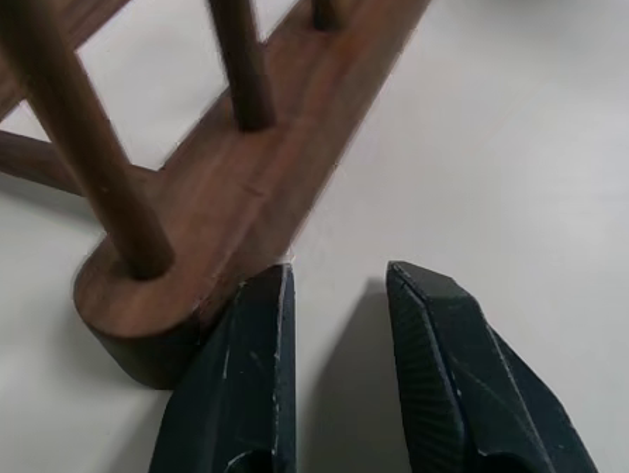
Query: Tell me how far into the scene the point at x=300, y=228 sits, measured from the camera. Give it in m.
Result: 0.117 m.
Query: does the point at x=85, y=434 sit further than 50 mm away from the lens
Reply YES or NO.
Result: YES.
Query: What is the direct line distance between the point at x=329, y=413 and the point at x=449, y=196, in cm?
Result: 5.4 cm
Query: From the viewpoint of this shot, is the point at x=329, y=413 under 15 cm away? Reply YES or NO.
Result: YES.
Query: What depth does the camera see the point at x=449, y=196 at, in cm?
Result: Roughly 11.9 cm from the viewpoint.
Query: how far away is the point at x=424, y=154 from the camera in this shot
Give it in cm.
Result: About 12.7 cm.
